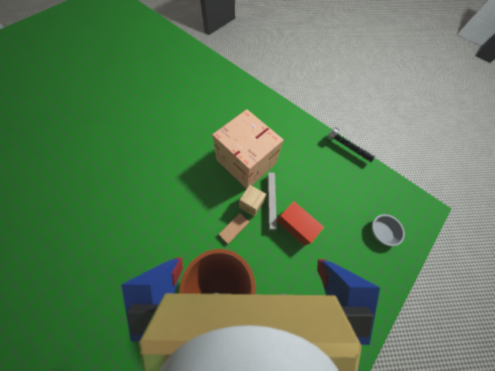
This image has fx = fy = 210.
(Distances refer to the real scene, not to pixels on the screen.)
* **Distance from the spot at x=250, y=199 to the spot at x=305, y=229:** 9.9 centimeters
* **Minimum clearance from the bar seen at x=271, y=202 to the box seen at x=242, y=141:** 0.7 centimeters
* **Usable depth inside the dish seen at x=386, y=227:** 1.4 centimeters
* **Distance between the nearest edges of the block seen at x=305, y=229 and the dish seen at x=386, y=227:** 8.9 centimeters
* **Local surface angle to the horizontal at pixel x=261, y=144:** 0 degrees
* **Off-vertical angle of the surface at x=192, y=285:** 8 degrees
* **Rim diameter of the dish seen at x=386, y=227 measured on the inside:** 4.7 centimeters
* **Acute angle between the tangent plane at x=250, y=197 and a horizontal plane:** 0 degrees
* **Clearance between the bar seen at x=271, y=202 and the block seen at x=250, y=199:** 0.8 centimeters
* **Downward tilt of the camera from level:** 67 degrees
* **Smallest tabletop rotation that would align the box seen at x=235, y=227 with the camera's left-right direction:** 46 degrees
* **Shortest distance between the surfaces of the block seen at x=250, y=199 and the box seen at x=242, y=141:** 0.8 centimeters
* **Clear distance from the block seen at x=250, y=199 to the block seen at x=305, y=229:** 3.7 centimeters
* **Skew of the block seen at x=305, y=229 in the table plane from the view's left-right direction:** 44 degrees
